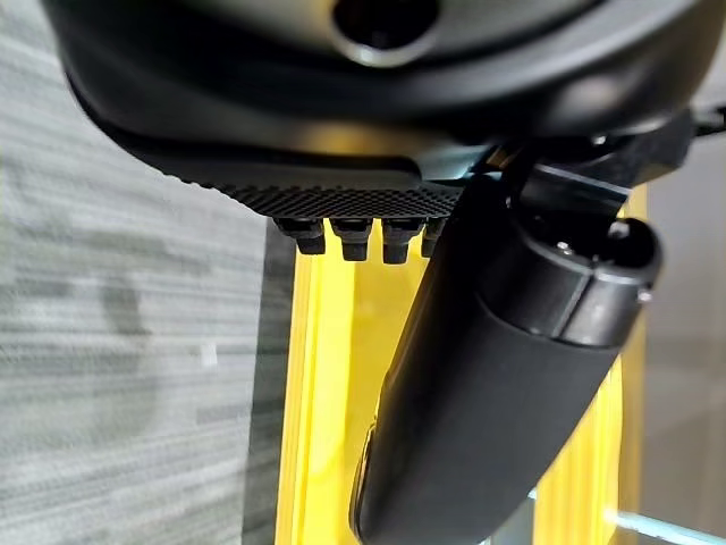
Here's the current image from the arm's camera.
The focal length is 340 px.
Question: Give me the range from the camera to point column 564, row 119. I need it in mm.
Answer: About 50 millimeters.

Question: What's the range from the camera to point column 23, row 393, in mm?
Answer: Roughly 433 millimeters from the viewpoint.

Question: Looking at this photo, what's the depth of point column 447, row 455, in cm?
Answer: I'd estimate 7.4 centimeters.

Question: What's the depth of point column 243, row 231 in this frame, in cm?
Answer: That's 66.2 centimeters.

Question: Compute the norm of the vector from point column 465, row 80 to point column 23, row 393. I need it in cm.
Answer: I'd say 62.8 centimeters.

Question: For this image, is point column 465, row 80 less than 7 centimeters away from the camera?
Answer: Yes.

